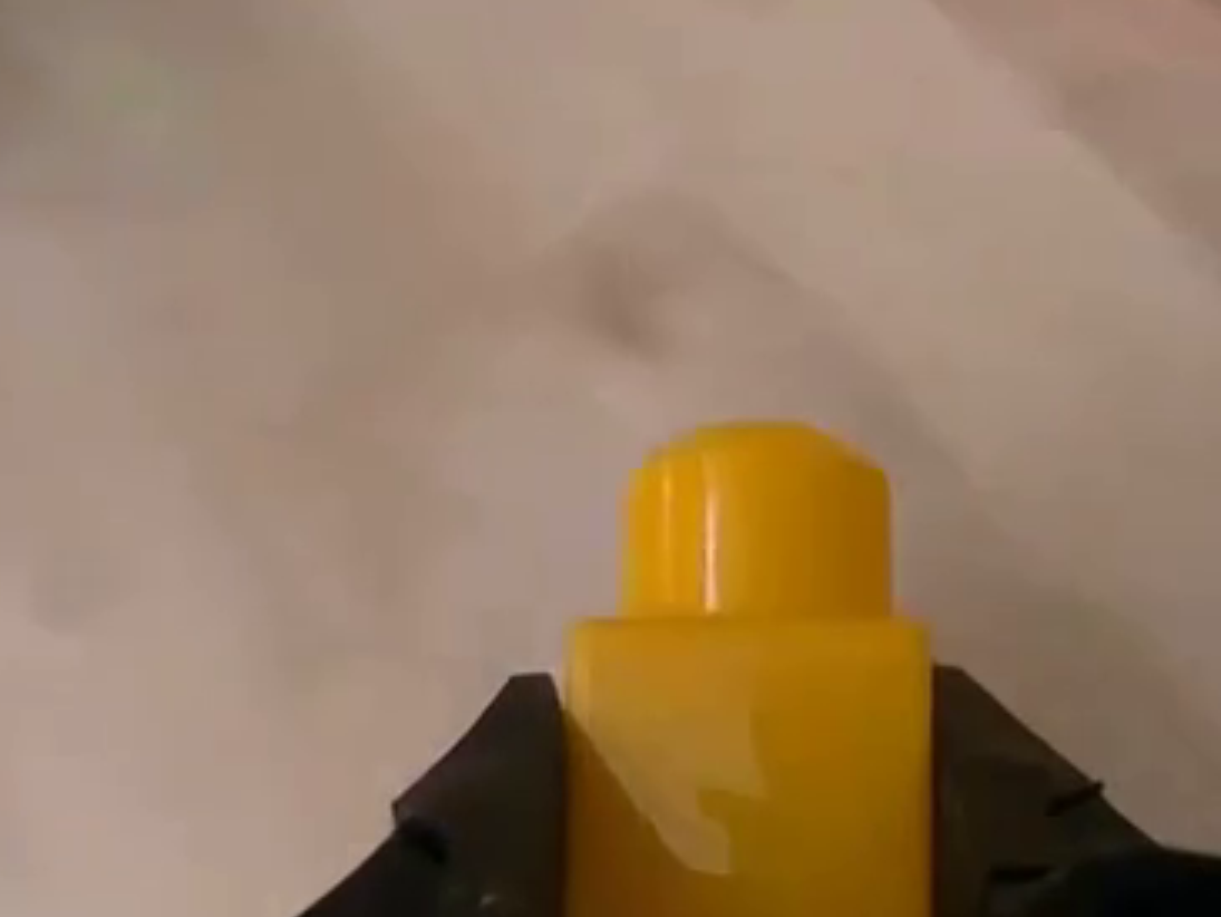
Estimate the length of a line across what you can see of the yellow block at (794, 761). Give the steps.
Physical size ≈ 3.2 cm
Endpoints: (573, 761), (928, 761)
Size in the image = 928 − 573 = 355 px
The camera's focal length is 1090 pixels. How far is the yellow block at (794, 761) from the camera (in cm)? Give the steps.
Depth = focal length × physical size ÷ size in the image = 1090 × 3.2 ÷ 355 = 9.8 cm
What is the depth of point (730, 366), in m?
0.190
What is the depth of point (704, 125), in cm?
19.9
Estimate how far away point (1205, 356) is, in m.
0.163
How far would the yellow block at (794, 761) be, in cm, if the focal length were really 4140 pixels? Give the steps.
Depth = focal length × physical size ÷ size in the image = 4140 × 3.2 ÷ 355 = 37.3 cm
